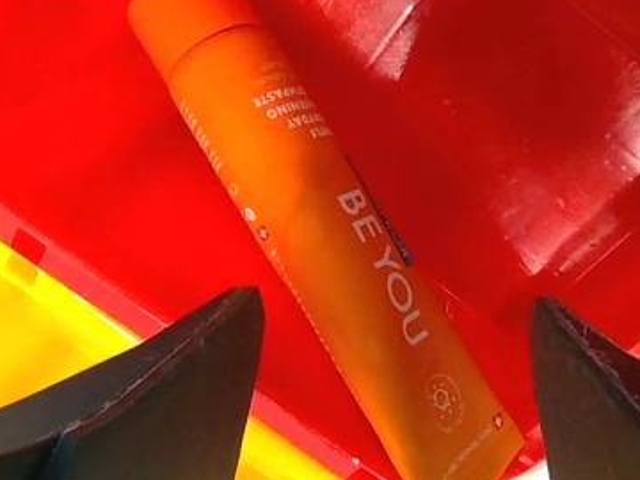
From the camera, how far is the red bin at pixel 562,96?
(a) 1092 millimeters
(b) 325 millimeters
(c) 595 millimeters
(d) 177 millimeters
(d)
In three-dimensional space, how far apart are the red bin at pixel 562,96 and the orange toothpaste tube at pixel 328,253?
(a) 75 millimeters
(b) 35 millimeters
(a)
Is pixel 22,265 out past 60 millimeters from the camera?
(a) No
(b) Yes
(b)
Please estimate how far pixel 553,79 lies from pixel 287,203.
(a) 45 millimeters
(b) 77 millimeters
(b)
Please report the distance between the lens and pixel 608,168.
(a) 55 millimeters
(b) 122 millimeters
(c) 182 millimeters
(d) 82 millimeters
(c)
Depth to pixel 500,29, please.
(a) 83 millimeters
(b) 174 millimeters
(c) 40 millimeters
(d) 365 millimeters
(b)
